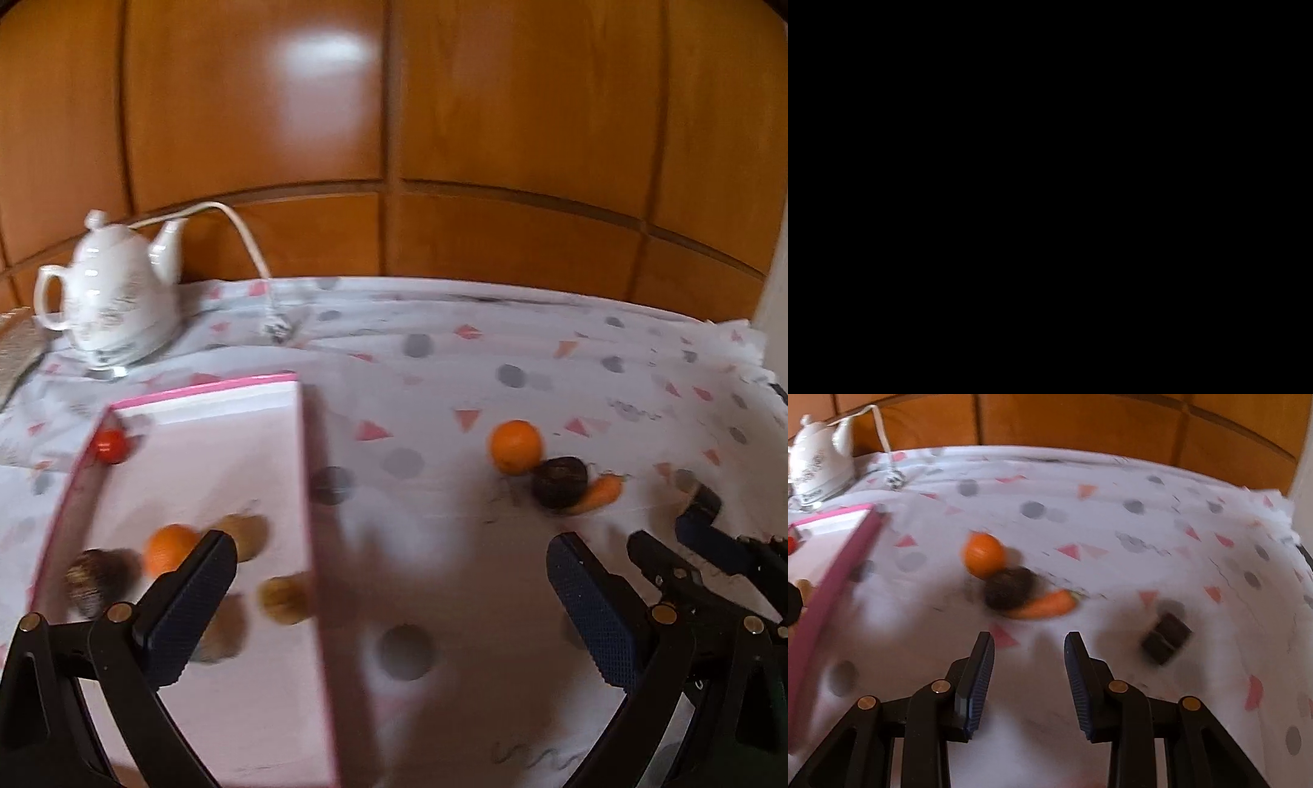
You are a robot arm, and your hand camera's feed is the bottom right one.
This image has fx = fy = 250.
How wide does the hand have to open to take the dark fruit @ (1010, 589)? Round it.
4 cm.
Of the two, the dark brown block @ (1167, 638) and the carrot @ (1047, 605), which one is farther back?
The carrot.
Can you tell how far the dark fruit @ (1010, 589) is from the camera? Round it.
19 cm.
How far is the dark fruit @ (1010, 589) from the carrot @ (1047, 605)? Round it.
3 cm.
